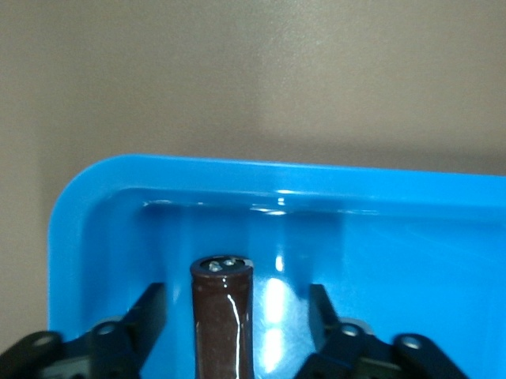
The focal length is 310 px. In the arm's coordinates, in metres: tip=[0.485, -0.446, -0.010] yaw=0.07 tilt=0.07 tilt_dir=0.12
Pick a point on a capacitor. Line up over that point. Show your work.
Capacitor: pixel (222, 316)
Spot straight below the gripper: (236, 308)
Error right in the picture ≈ -0.005 m
Error up in the picture ≈ 0.009 m, ignoring height (the point only appears below the landing spot because of the viewpoint)
Picture right, in the arm's axes = (cos(yaw), sin(yaw)) = (cos(0.07), sin(0.07)) = (0.998, 0.070)
Picture up, in the arm's axes = (-sin(yaw), cos(yaw)) = (-0.070, 0.998)
Move = error right × picture right + error up × picture up = -0.005 × (0.998, 0.070) + 0.009 × (-0.070, 0.998) = (-0.006, 0.009) m
Target = tip + move = (0.485, -0.446) + (-0.006, 0.009) = (0.479, -0.437) m
Distance to move = √((-0.006)² + 0.009²) = 0.011 m
Lined up already (within 0.02 m)? 0.011 < 0.02, so yes
